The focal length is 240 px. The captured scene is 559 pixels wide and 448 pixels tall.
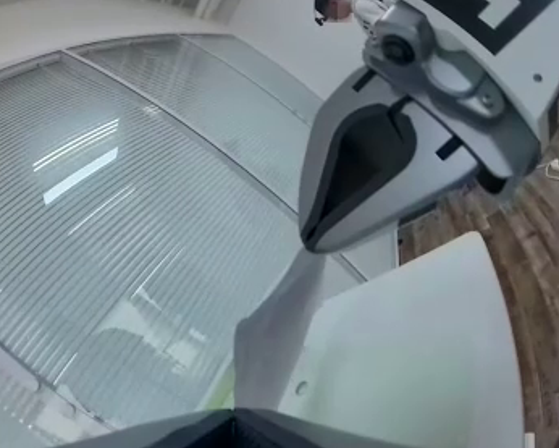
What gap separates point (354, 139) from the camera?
0.159 m

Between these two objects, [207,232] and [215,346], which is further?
[207,232]

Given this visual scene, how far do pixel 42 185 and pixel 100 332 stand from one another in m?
0.423

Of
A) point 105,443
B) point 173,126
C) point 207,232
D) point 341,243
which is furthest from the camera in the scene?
point 173,126

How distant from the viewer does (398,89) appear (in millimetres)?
136

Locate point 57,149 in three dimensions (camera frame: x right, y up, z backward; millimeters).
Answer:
(-614, 258, -538)

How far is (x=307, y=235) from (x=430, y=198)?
7.5 centimetres

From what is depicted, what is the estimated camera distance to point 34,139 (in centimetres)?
50.6

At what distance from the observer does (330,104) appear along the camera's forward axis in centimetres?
16.4

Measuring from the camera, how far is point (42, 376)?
0.844 ft

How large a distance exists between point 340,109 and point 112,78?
3.708 ft

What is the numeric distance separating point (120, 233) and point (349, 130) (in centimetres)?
58.1

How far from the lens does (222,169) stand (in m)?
0.902

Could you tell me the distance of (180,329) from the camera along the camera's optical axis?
1.625 feet

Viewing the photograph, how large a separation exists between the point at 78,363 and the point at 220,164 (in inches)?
30.98

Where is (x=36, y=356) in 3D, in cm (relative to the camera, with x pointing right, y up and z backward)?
(-45.8, -22.6, -27.0)

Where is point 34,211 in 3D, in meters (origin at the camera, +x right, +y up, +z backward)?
(-0.573, 0.071, -0.418)

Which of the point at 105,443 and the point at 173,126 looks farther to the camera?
the point at 173,126

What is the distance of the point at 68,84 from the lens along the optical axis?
2.272 ft

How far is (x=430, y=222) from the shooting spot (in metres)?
1.442

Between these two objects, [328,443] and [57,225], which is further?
[57,225]

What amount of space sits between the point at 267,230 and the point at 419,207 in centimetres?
75.0

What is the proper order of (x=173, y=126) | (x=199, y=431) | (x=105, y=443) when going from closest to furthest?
1. (x=105, y=443)
2. (x=199, y=431)
3. (x=173, y=126)
